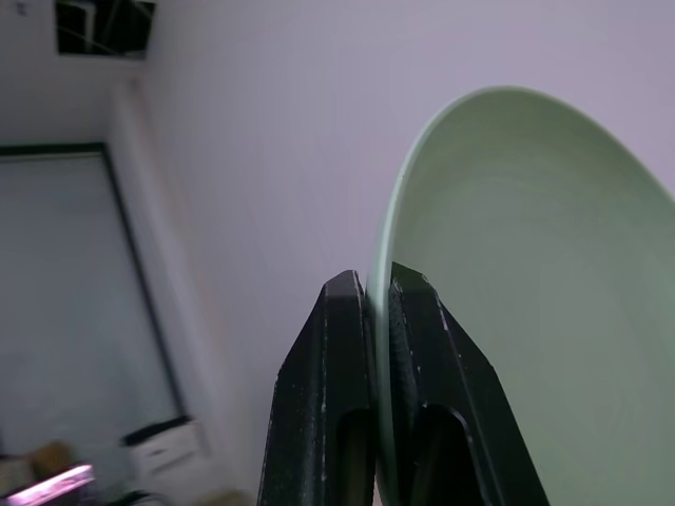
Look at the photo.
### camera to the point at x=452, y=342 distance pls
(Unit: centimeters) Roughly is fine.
It's about 7 cm away.

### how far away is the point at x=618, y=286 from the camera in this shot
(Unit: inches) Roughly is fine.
7 in.

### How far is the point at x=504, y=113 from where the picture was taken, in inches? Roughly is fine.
Approximately 5 in.

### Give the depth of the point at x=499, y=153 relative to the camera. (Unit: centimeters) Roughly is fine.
Somewhere near 14 cm.

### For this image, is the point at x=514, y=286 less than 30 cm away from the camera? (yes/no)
Yes

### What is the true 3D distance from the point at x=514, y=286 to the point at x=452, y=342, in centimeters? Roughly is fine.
Best guess: 8 cm.

